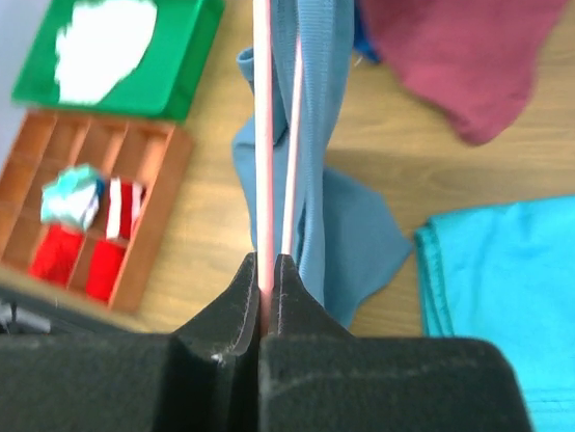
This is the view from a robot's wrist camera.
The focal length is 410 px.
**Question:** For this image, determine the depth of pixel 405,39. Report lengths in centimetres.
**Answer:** About 46.2 centimetres from the camera.

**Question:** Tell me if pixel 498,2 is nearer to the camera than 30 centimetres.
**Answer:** No.

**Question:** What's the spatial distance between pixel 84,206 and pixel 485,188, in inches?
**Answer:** I'd say 19.6 inches.

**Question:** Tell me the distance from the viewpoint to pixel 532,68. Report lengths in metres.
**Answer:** Approximately 0.426 metres.

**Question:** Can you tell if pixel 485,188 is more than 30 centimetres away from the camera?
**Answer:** Yes.

